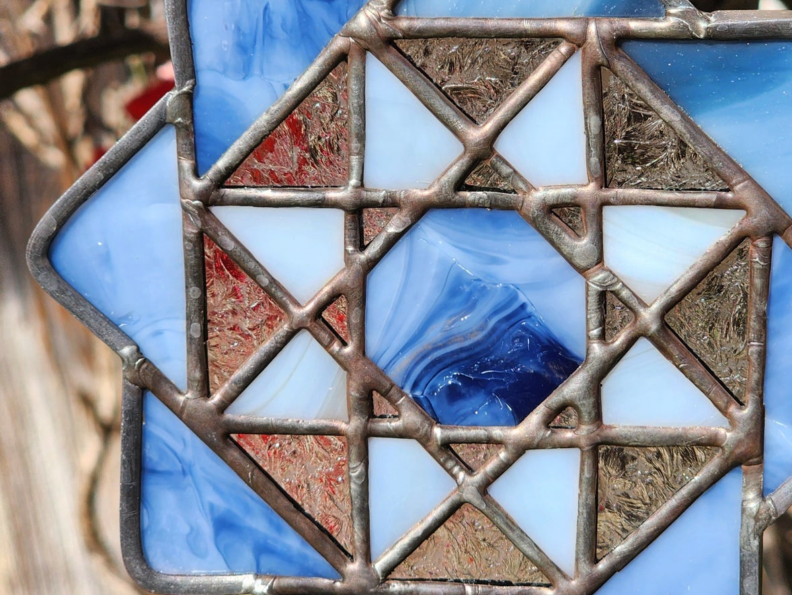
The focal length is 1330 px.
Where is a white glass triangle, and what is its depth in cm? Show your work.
Position in the image: (660, 242)
Edge pixels: (604, 260), (744, 213)
Size in the image = √((744 - 604)² + (260 - 213)²) = 148 px
Actual size ≈ 3.2 cm
Distance from the camera = focal length × actual size / size in the image = 1330 × 3.2 / 148 = 28.8 cm
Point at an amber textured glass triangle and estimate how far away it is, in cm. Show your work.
Position in the image: (477, 66)
Edge pixels: (401, 50), (552, 52)
Size in the image = √((552 - 401)² + (52 - 50)²) = 151 px
Actual size ≈ 3.2 cm
Distance from the camera = focal length × actual size / size in the image = 1330 × 3.2 / 151 = 28.2 cm
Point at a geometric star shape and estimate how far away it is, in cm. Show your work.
Position in the image: (479, 247)
Edge pixels: (172, 33), (754, 547)
Size in the image = √((754 - 172)² + (547 - 33)²) = 776 px
Actual size ≈ 16.9 cm
Distance from the camera = focal length × actual size / size in the image = 1330 × 16.9 / 776 = 29.0 cm
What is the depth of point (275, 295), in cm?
29.4
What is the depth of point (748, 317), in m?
0.29
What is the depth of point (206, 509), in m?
0.31
